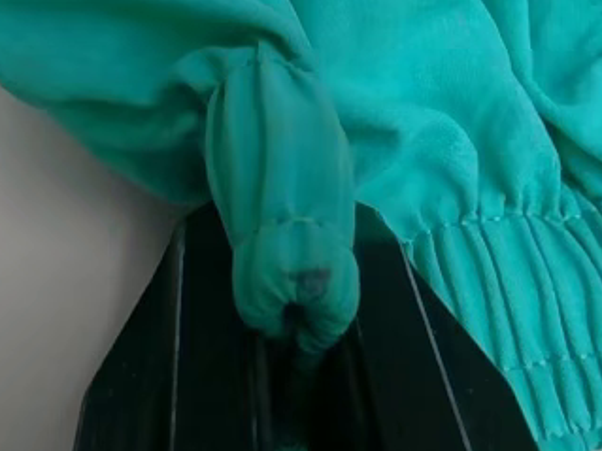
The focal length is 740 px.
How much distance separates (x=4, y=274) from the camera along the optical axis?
0.322ft

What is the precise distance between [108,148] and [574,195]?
6.2 cm

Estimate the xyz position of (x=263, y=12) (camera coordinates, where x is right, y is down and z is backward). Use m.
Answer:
(-0.004, -0.023, -0.078)

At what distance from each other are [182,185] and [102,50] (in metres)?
0.02

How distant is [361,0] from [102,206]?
0.04m

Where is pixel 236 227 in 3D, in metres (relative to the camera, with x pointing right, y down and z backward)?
(-0.006, 0.000, -0.068)

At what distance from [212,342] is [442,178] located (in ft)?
0.14

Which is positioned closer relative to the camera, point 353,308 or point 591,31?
point 353,308

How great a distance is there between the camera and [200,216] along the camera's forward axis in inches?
3.04

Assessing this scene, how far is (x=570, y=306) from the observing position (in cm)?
9.6

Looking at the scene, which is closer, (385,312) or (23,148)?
(385,312)

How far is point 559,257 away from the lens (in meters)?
0.10

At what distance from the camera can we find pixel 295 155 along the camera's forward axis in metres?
0.07

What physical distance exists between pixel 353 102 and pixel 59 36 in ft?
0.12

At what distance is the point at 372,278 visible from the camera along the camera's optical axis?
0.07 m

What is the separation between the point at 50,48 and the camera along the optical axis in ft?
0.26

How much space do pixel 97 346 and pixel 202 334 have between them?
0.122 ft

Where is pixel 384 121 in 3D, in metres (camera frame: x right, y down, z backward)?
(0.010, -0.013, -0.092)

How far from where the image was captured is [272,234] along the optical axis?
2.59 inches

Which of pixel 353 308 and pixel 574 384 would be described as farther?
pixel 574 384

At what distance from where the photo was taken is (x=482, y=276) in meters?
0.09
